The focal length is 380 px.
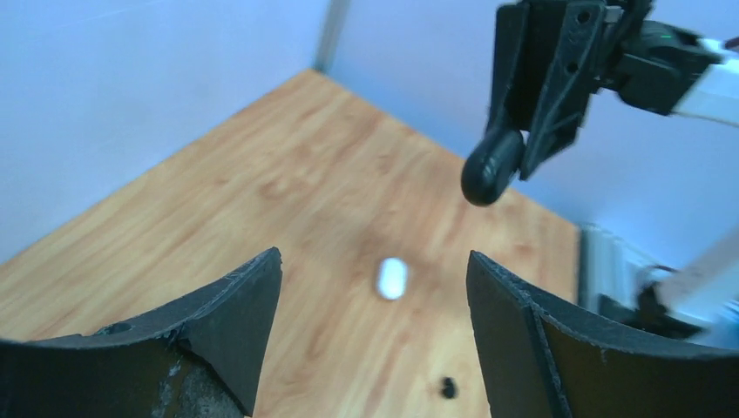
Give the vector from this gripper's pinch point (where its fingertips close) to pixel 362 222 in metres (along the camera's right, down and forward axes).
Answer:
(-0.022, -0.001, 0.480)

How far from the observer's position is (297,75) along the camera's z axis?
82.8cm

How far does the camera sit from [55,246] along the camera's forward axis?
17.29 inches

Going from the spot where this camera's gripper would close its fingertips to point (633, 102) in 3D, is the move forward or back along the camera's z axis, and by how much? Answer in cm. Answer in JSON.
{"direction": "forward", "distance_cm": 19.0}

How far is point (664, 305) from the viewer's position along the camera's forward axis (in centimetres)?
53.9

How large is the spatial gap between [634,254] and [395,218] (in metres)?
0.596

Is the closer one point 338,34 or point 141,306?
point 141,306

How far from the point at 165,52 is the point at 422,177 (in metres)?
0.481

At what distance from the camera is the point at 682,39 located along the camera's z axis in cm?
33.2

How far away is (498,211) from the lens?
78.0 centimetres

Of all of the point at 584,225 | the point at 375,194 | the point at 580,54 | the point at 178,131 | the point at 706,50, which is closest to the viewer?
the point at 580,54

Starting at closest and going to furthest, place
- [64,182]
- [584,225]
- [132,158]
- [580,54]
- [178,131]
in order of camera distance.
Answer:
[580,54]
[64,182]
[132,158]
[178,131]
[584,225]

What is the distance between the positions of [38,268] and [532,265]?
2.414 feet

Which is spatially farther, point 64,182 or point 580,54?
point 64,182

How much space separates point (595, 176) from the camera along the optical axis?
802 mm

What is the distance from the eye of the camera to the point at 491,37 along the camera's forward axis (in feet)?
2.354

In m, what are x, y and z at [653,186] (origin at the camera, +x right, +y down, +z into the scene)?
(0.570, -0.053, 0.767)

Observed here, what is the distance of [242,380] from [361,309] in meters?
0.432

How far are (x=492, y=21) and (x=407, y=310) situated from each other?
21.68 inches

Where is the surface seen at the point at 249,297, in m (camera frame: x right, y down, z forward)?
(-0.037, 0.025, 0.110)

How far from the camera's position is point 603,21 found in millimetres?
251

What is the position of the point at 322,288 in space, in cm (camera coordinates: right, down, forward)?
(-7.5, 10.7, 52.9)

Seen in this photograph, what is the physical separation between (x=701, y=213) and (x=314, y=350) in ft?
2.679

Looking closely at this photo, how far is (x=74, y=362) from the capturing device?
0.046 meters

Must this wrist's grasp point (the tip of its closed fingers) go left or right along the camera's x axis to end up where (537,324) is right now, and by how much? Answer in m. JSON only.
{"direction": "right", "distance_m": 0.038}

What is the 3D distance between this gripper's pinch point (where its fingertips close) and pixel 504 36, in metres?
0.218

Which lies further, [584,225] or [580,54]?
[584,225]
